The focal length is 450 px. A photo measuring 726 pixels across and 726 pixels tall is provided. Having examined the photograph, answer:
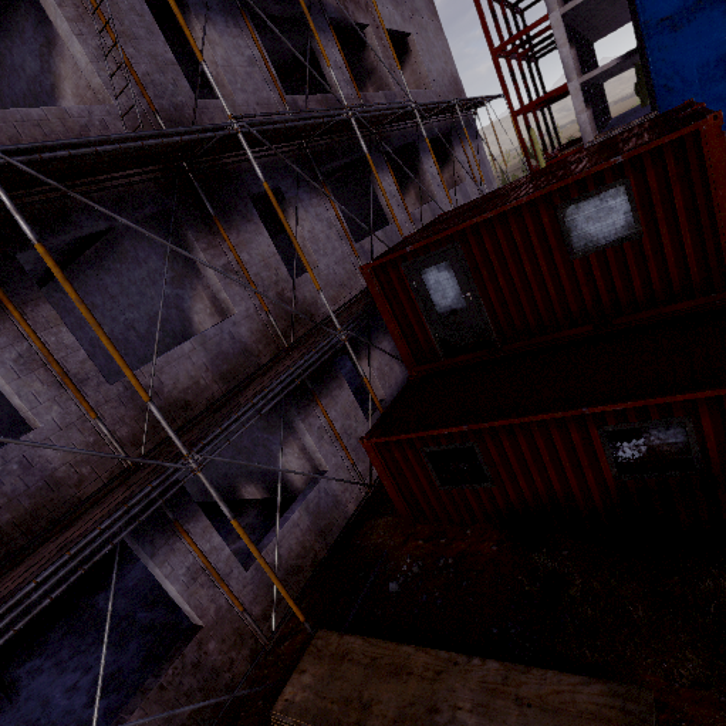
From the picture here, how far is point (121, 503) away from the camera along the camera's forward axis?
5.49 metres

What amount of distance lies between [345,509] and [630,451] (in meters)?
6.42

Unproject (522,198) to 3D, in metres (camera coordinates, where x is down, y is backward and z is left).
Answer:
(-2.68, -7.53, -2.61)

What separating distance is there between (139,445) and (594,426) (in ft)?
22.2

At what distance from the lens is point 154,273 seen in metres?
10.5

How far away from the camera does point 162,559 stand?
7.05 m

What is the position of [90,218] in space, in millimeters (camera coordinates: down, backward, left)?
(-2257, -7459, 4281)

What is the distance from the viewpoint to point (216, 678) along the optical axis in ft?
23.8

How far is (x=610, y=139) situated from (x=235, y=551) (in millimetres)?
12828

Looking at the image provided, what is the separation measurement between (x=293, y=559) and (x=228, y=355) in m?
4.25

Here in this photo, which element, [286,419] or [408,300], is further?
[286,419]

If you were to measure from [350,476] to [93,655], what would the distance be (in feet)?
22.2

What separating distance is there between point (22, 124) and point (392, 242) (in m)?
9.83

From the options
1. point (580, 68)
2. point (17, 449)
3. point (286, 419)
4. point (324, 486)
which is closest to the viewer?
point (17, 449)

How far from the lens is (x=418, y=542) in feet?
26.9

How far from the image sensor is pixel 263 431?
1145 centimetres

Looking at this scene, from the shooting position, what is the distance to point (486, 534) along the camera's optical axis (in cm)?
767

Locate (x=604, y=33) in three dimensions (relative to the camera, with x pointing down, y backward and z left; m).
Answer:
(-32.87, -46.79, -24.27)

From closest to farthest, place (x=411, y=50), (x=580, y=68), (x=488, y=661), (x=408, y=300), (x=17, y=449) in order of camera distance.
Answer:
(x=488, y=661) < (x=17, y=449) < (x=408, y=300) < (x=411, y=50) < (x=580, y=68)

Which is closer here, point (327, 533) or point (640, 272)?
point (640, 272)

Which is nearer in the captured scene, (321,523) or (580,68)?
(321,523)

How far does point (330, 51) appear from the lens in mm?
14272

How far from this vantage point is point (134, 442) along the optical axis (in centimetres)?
715
